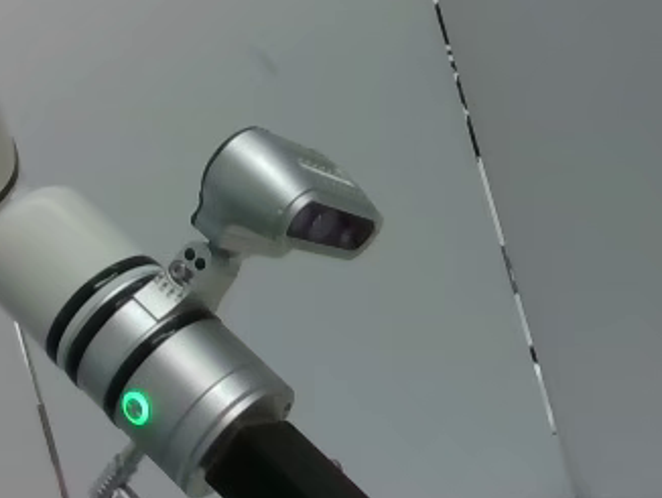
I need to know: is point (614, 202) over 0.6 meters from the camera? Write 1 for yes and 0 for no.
1

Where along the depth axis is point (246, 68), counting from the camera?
0.993 meters

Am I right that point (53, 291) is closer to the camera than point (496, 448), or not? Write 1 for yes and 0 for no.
1

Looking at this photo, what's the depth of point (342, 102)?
1.021 meters

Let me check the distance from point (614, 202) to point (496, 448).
0.245 meters

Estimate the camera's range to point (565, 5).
0.923 meters

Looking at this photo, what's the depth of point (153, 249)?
0.954 meters

